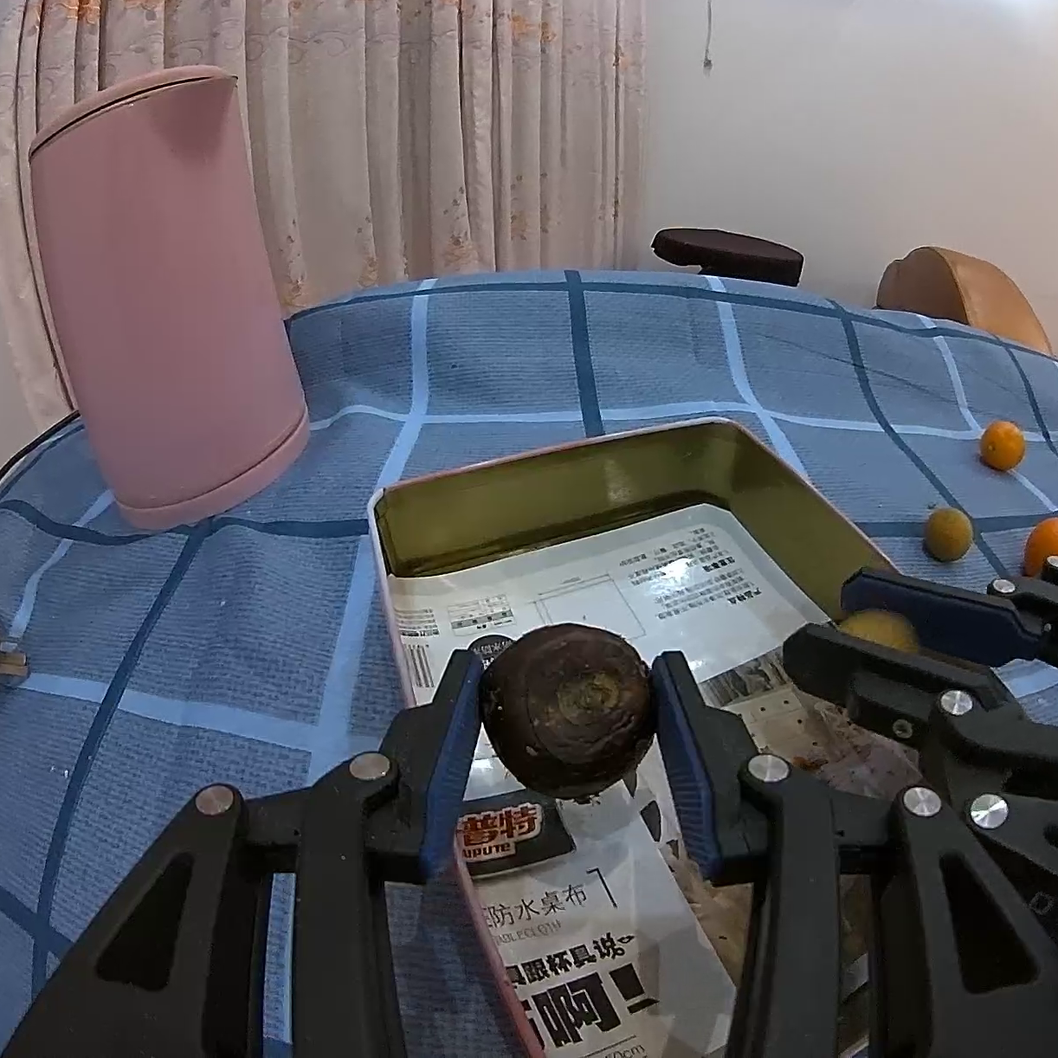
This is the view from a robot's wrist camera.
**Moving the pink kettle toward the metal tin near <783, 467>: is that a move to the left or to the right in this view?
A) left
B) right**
B) right

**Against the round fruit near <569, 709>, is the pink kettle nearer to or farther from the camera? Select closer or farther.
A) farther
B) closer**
A) farther

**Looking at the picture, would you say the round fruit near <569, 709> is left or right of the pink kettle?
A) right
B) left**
A) right

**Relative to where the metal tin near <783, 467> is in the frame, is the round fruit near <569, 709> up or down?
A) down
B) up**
A) down

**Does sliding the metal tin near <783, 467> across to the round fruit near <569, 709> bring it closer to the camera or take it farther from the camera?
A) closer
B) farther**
A) closer

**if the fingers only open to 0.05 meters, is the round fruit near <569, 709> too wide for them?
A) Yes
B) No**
B) No

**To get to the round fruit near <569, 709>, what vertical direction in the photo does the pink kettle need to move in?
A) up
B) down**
B) down

